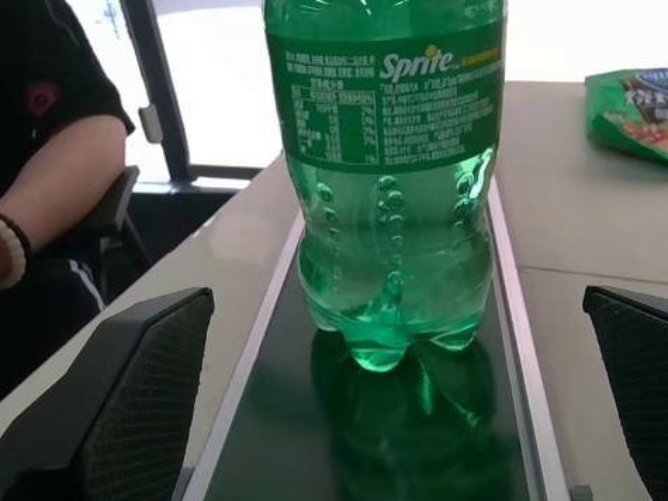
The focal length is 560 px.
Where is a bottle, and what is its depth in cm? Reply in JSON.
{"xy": [391, 73], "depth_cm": 13.1}
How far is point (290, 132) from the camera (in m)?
0.153
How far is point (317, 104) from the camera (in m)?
0.141
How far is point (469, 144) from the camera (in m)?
0.148
